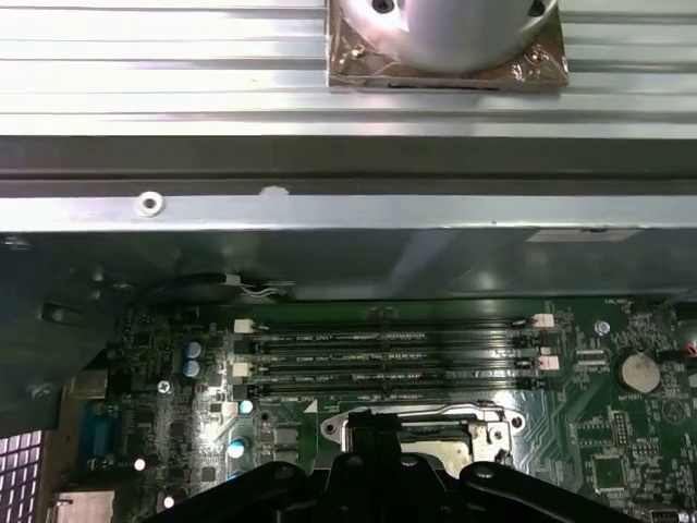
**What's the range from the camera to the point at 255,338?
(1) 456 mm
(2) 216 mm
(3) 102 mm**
2

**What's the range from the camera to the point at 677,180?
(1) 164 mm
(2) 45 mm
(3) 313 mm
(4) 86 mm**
4

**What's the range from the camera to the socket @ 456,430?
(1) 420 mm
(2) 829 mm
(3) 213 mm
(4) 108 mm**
3

